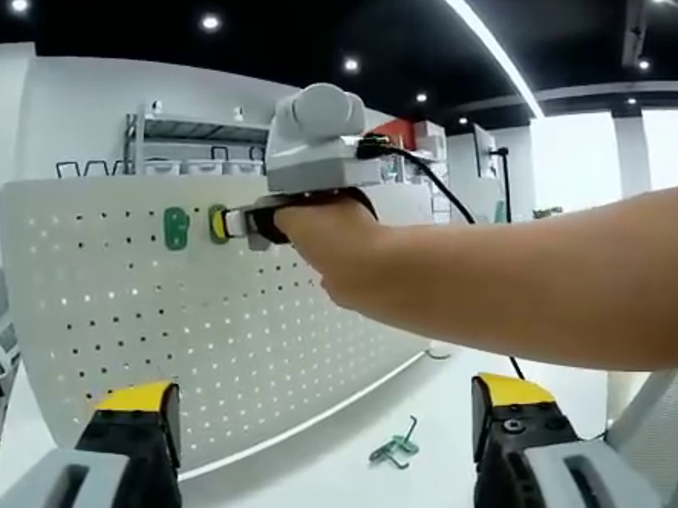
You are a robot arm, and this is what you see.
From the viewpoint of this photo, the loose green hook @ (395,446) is 15 inches away.
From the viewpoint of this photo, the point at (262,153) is 122 inches away.
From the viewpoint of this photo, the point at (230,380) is 14 inches away.
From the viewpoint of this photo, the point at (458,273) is 6 inches away.
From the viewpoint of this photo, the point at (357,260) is 7 inches away.
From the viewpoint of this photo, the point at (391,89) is 166 inches away.
